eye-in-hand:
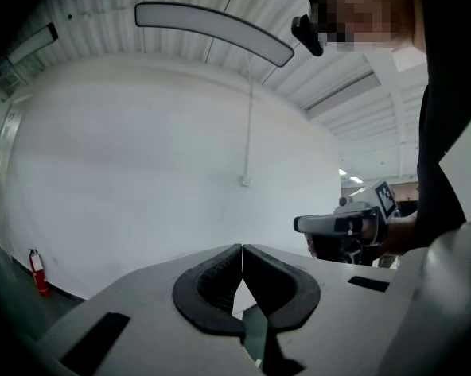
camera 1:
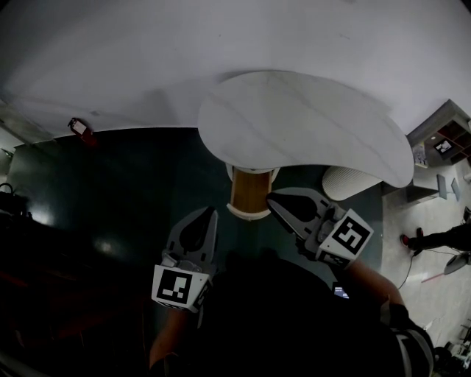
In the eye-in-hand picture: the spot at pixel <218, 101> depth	100 cm
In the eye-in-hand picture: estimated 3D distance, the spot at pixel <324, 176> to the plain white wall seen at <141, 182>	217 cm
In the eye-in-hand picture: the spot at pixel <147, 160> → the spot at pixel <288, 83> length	178 cm
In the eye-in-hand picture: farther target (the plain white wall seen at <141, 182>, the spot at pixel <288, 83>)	The spot at pixel <288, 83>
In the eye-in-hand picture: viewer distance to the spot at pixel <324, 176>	154 cm
